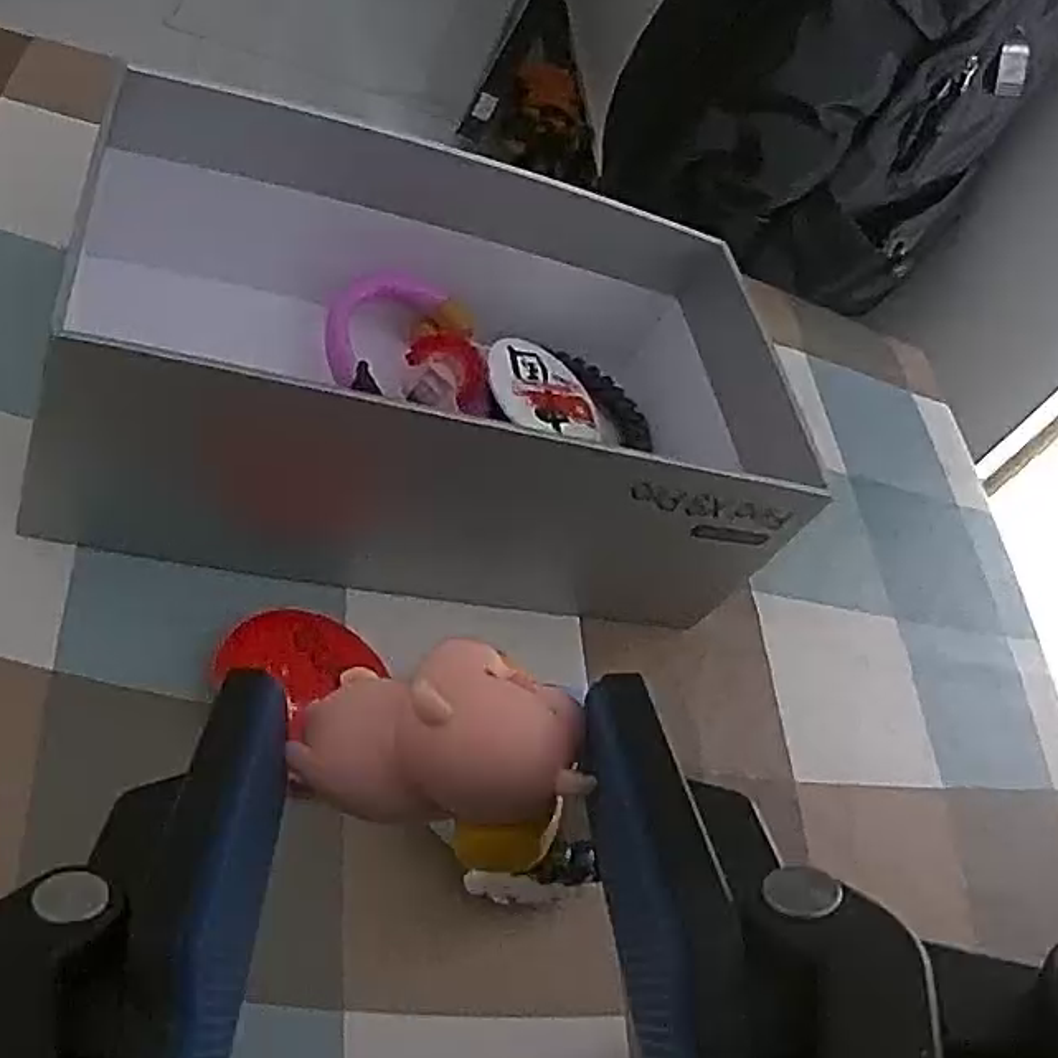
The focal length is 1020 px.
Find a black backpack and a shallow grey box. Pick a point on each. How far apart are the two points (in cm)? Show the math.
Black backpack: pixel (847, 42), depth ≈ 48.4 cm
Shallow grey box: pixel (197, 436), depth ≈ 18.8 cm
Offset across the image ≈ 34.8 cm
Depth offset = 48.4 − 18.8 = 29.6 cm
Distance = √(offset across the image² + depth offset²) = √(34.8² + 29.6²) = 45.7 cm
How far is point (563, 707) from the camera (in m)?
0.113
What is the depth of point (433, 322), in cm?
28.9
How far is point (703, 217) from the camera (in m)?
0.598
